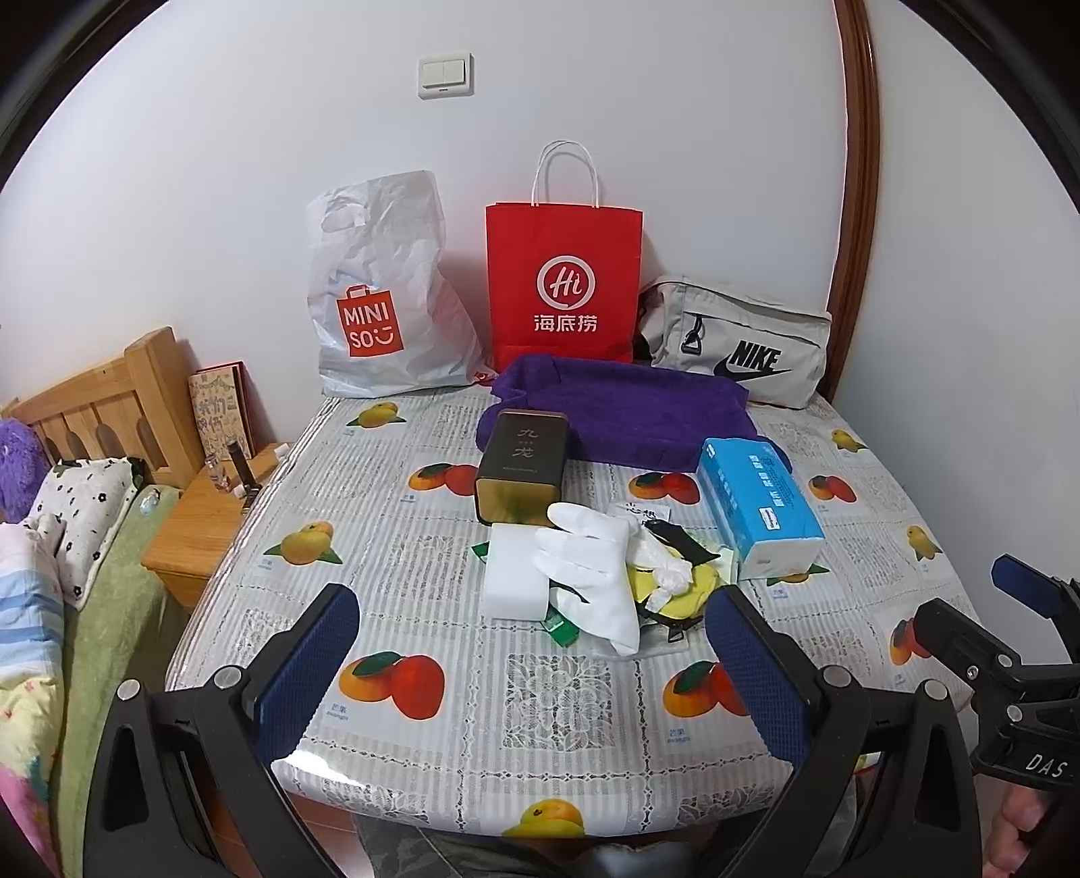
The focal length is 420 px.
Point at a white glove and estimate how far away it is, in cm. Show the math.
Location: (582, 556)
Edge pixels: (578, 505), (589, 632)
Span in pixels = sqrt((589 - 578)^2 + (632 - 505)^2) = 127 px
Real span: about 9.5 cm
Distance = focal length * real span / span in pixels = 420 * 9.5 / 127 = 31.4 cm
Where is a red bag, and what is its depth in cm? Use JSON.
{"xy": [564, 266], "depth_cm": 54.8}
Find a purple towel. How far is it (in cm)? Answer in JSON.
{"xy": [632, 416], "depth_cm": 56.0}
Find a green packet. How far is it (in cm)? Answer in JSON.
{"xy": [564, 632], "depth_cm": 30.3}
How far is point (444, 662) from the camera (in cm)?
28.8
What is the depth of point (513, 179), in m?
0.558
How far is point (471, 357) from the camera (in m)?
0.613
